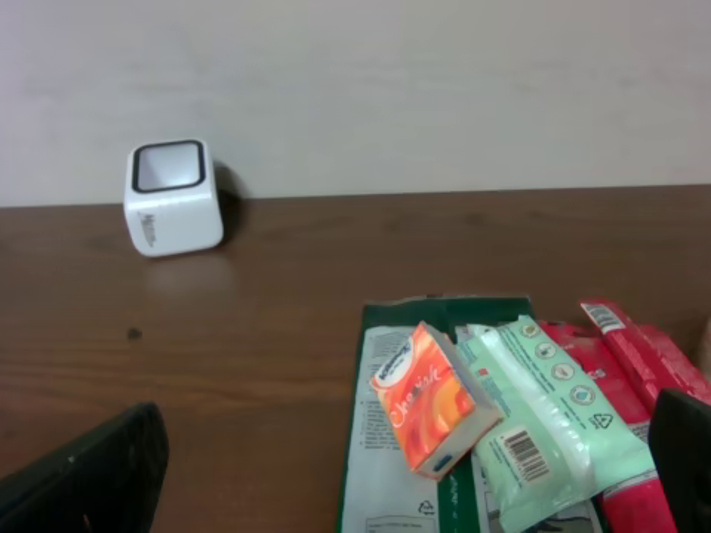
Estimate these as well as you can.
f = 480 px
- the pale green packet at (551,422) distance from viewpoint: 0.243 meters.
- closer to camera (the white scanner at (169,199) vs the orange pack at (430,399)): The orange pack.
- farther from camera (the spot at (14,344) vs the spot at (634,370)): The spot at (14,344).
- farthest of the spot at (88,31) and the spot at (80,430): The spot at (88,31).
